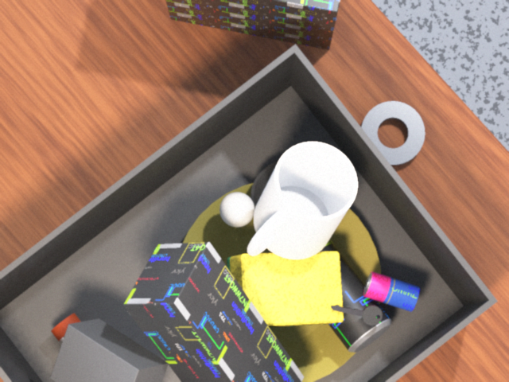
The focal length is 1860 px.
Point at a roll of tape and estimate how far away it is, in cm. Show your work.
Pixel: (407, 121)
Edges: (377, 105), (416, 154)
Size in pixels = √((416 - 377)² + (154 - 105)²) = 63 px
True size ≈ 6.5 cm
Distance from the camera = focal length · true size / size in pixels = 1860 · 6.5 / 63 = 191.9 cm
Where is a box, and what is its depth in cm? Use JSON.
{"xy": [104, 356], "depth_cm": 171.5}
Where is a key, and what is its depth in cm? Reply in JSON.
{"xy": [365, 313], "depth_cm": 181.5}
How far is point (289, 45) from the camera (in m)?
1.942
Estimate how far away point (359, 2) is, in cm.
194.5
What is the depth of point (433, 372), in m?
1.912
